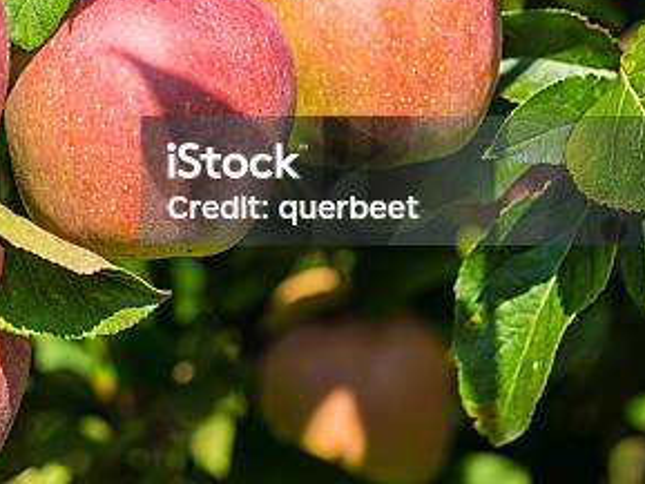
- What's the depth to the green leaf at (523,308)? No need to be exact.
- 877 millimetres.
